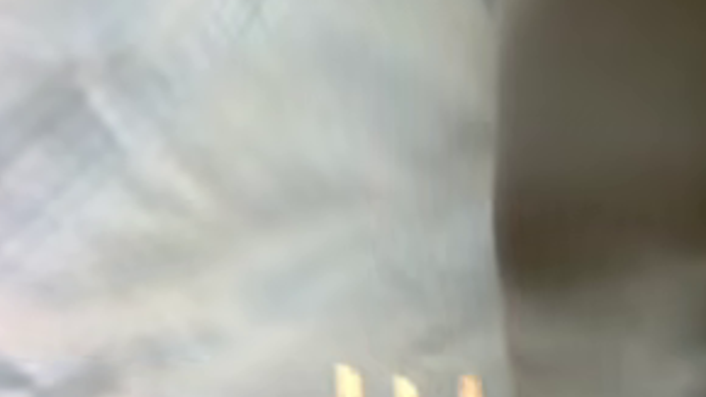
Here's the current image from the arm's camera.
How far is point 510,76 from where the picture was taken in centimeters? 13.6 cm
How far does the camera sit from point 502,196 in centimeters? 14.6 cm
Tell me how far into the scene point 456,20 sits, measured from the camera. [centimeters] 12.8 cm
